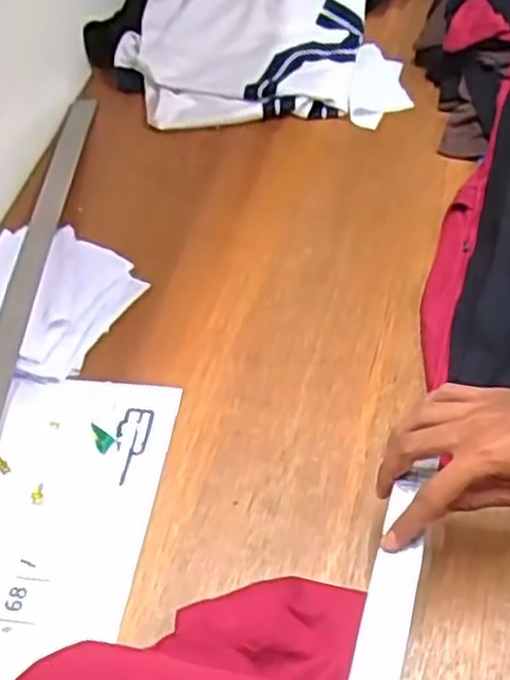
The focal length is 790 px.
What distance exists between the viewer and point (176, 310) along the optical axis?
806mm

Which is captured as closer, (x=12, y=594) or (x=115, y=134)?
(x=12, y=594)

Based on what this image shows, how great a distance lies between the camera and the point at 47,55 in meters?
1.003

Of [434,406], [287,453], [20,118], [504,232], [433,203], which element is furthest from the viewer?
[20,118]

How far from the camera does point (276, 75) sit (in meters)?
0.982

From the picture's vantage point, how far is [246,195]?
0.898 metres

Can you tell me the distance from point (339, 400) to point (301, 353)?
0.216 ft

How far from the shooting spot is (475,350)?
27.77 inches

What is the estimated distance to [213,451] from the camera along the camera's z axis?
69.5cm

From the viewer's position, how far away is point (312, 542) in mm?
628

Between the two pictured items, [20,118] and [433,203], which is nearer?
[433,203]

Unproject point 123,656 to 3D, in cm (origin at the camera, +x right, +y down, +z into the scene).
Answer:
(-8.3, 20.1, 49.5)

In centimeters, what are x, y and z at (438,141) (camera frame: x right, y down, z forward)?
(21.5, -22.9, 92.2)

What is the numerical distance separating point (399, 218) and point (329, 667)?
49.7 centimetres

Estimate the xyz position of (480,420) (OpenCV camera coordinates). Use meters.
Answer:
(0.148, 0.052, 0.500)

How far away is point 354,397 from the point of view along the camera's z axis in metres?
0.713

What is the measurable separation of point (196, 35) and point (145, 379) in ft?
1.721

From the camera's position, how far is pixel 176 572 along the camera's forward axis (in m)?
0.623

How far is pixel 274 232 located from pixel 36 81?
0.348 meters

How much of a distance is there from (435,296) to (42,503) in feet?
1.344

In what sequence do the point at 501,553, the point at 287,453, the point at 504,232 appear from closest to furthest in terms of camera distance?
the point at 501,553, the point at 287,453, the point at 504,232

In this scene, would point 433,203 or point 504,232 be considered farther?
point 433,203

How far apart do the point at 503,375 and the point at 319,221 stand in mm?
278
